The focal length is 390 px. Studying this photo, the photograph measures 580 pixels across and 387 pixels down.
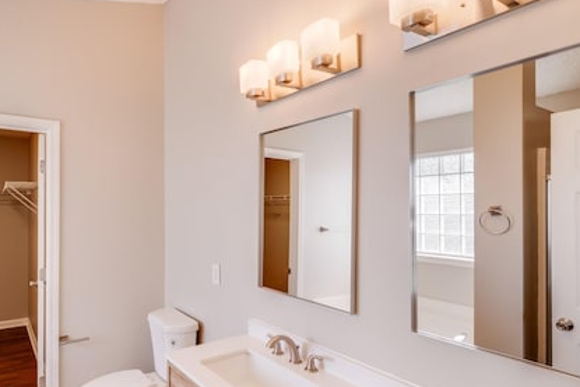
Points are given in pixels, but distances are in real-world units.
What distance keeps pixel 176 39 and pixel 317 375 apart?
232cm

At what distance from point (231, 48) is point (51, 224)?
1.57 m

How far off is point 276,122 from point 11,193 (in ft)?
12.8

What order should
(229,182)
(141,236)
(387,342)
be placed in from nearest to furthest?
(387,342)
(229,182)
(141,236)

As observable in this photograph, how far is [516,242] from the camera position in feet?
3.73

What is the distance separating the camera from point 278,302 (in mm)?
1820

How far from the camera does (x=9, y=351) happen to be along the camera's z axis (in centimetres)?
356

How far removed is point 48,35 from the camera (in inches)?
92.9

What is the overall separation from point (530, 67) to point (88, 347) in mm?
2729

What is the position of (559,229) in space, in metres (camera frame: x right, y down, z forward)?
(0.64, 0.09, 1.07)

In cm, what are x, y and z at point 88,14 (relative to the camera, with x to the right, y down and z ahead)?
(-137, -121, 252)

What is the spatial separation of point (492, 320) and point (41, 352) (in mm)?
2588

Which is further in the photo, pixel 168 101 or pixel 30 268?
pixel 30 268

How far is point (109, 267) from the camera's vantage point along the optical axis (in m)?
2.55

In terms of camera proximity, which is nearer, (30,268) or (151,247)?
(151,247)

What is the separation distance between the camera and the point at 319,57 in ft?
4.94

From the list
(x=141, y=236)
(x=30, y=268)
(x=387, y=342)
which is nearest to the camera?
(x=387, y=342)

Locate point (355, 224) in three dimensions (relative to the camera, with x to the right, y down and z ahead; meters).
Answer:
(0.23, 0.12, 1.48)

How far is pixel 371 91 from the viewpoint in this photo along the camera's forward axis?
1.46 meters

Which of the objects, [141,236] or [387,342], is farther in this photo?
[141,236]

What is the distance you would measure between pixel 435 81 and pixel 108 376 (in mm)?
2385

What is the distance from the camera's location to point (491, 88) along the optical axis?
1186mm

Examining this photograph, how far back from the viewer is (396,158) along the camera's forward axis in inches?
54.1
